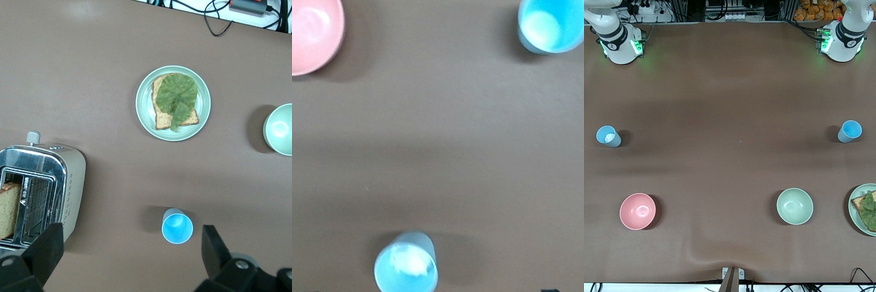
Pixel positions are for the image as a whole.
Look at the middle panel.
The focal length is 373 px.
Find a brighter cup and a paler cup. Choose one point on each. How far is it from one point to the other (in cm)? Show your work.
Brighter cup: pixel (554, 15), depth ≈ 47.4 cm
Paler cup: pixel (406, 269), depth ≈ 50.3 cm
Gap in the image plane ≈ 38.5 cm
Depth gap = 50.3 - 47.4 = 2.9 cm
Distance = sqrt(gap in the image plane^2 + depth gap^2) = sqrt(38.5^2 + 2.9^2) = 38.6 cm
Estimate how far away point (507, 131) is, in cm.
50.6
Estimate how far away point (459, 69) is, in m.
0.497
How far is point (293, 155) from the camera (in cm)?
51.9
